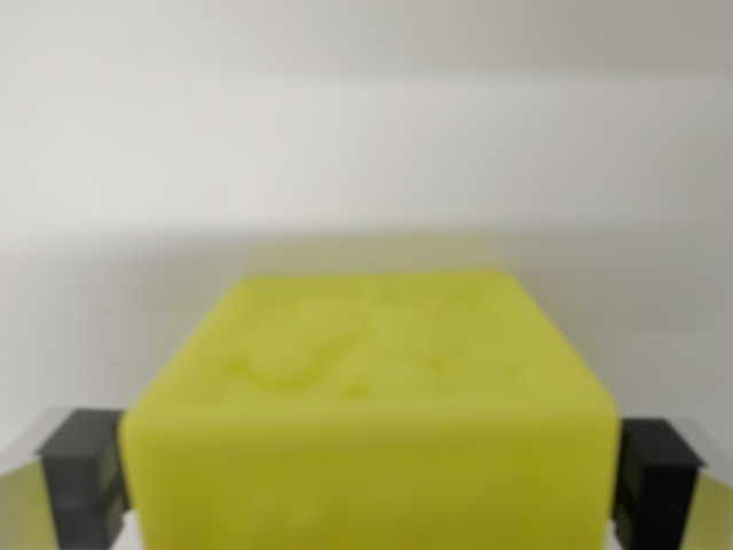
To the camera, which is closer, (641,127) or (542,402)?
(542,402)

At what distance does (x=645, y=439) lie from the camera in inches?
3.76

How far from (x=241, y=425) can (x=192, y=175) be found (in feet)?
0.189

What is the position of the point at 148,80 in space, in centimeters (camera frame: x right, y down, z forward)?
(-4.0, -3.5, 10.4)

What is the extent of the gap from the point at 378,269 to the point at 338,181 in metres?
0.019

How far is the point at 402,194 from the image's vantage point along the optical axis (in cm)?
11.0

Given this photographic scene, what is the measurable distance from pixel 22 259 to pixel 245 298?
0.048 m

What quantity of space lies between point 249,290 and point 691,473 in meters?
0.078

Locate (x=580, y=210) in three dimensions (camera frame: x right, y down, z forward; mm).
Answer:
(39, -13, 111)

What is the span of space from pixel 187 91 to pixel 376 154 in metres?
0.035

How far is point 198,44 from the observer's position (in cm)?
10.2

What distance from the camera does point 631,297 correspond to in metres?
0.116

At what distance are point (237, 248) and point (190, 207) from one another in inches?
0.45

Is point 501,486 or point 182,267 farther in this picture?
point 182,267

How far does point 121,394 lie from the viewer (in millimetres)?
121

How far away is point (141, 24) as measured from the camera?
0.101 metres

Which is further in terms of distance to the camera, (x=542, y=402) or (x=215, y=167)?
(x=215, y=167)

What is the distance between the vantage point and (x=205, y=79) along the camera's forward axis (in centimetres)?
10.4

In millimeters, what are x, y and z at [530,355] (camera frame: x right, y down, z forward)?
(22, 11, 81)

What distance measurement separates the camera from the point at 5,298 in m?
0.115

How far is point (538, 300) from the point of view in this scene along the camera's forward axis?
0.116 meters
